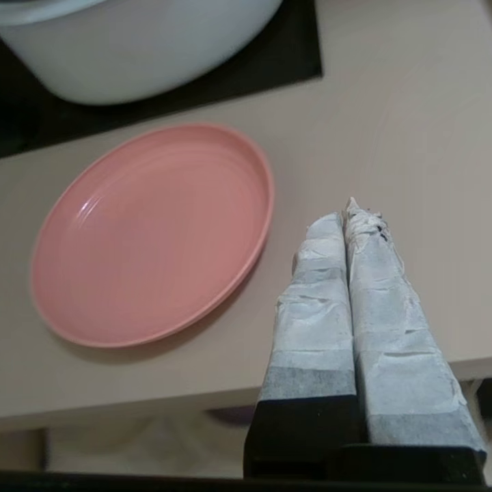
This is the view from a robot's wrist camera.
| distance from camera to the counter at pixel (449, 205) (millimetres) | 300 |
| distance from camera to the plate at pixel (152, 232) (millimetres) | 355 |
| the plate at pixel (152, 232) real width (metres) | 0.193 |
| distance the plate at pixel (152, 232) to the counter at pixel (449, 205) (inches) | 9.0 |
